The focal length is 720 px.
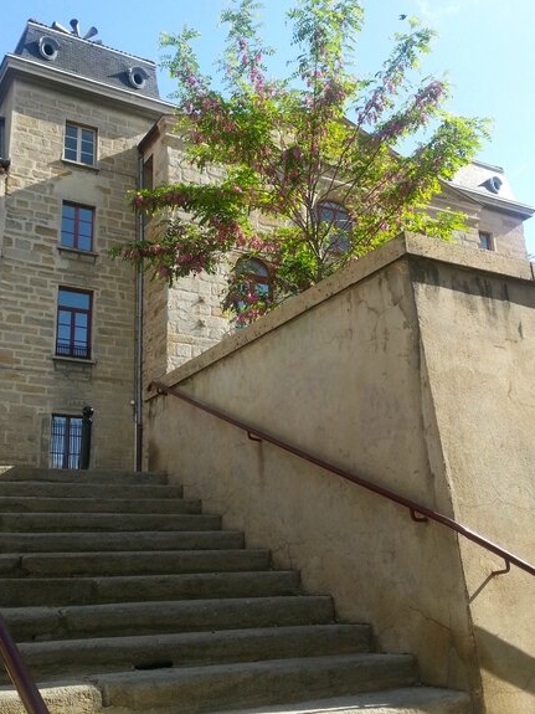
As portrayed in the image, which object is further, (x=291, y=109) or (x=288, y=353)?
(x=291, y=109)

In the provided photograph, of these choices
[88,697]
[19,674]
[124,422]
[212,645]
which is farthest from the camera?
[124,422]

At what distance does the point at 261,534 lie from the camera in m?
5.15

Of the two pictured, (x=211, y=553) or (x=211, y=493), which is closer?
(x=211, y=553)

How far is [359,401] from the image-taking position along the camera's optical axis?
4394mm

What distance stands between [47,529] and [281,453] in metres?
1.68

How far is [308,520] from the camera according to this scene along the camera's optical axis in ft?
15.5

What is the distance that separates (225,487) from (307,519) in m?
1.11

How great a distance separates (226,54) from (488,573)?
6574mm

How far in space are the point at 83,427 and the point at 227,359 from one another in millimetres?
11075

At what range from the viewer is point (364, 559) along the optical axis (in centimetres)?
423

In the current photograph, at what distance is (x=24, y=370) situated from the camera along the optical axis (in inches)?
632

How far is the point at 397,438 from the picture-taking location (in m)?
4.05

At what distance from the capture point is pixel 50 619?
368cm

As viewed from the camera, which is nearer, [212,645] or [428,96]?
[212,645]

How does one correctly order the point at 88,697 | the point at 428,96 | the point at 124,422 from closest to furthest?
the point at 88,697 → the point at 428,96 → the point at 124,422

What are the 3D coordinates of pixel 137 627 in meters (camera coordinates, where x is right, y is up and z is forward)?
(-0.69, -1.44, 3.89)

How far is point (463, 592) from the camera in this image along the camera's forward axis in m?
3.53

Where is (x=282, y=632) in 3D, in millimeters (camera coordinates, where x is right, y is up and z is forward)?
(77, -1457, 3895)

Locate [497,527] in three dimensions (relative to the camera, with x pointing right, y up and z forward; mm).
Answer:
(1183, -873, 3779)

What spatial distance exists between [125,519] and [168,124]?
43.4ft

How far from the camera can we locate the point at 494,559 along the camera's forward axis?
12.1 feet

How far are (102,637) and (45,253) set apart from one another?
1460 cm
